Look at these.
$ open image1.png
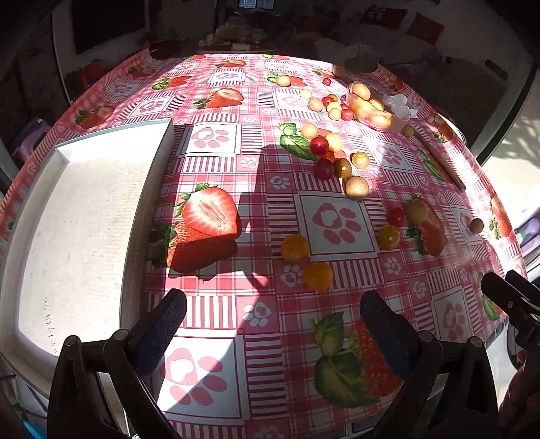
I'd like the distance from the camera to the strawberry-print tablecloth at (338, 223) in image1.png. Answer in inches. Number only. 7.2
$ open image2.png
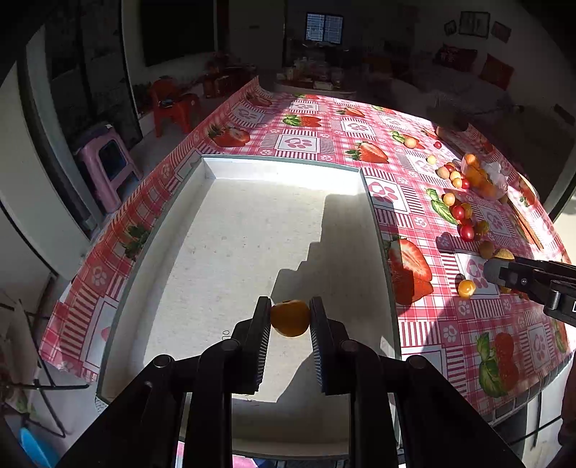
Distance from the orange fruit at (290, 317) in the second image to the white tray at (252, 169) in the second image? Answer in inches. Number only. 8.2
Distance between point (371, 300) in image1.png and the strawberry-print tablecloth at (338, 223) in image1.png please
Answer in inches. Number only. 3.9
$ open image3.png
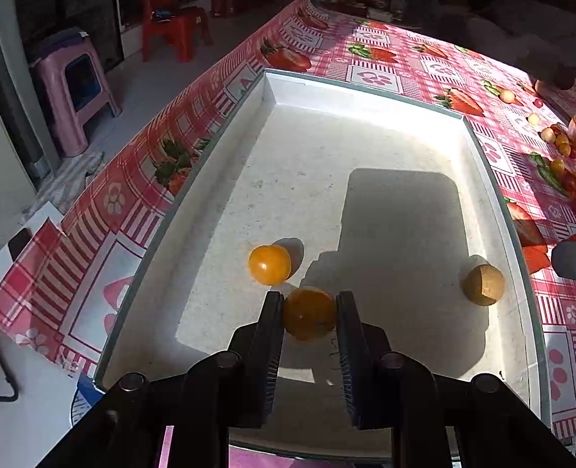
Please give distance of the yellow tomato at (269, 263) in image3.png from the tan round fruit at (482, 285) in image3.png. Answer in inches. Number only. 4.7
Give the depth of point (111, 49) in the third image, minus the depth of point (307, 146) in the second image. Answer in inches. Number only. 42.0
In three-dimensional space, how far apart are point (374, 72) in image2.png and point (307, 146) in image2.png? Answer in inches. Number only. 146.6
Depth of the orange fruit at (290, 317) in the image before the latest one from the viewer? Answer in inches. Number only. 4.4
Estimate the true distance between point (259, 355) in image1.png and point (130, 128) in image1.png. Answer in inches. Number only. 10.2
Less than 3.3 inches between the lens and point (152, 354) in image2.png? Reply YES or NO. NO.
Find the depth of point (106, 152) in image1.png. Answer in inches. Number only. 7.4
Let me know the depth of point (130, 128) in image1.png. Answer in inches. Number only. 7.0
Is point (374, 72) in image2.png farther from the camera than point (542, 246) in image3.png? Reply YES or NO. YES.
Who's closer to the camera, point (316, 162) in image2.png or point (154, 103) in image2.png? point (316, 162) in image2.png
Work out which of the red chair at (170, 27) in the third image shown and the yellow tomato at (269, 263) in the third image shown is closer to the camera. yellow tomato
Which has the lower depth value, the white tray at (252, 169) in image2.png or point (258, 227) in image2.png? point (258, 227) in image2.png
